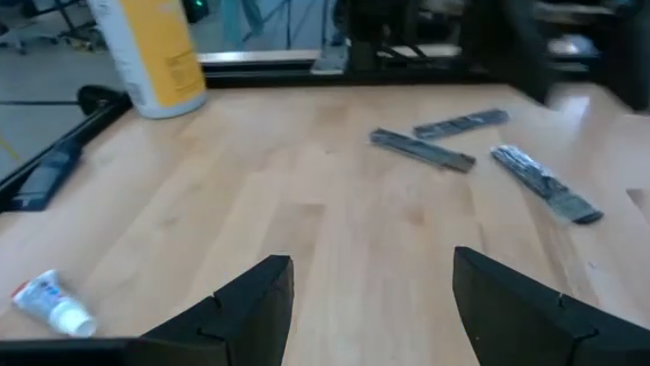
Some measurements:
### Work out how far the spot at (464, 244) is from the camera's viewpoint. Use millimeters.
approx. 303 mm

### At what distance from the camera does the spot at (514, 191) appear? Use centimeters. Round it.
approx. 35 cm

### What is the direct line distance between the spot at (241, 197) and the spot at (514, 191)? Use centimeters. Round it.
approx. 27 cm

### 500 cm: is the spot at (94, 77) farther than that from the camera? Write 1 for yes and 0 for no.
0

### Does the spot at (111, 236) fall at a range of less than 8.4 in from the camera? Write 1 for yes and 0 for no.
0

